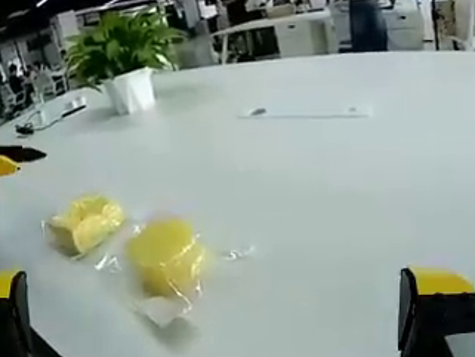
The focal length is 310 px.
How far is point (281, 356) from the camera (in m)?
0.190
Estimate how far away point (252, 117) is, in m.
0.694
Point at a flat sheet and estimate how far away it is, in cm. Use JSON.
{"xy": [307, 108], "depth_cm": 67.0}
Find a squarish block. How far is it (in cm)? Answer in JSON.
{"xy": [86, 222], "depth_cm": 37.1}
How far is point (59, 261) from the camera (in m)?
0.354
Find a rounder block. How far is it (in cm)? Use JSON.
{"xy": [167, 257], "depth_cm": 27.6}
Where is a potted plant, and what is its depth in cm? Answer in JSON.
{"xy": [122, 55], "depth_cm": 87.6}
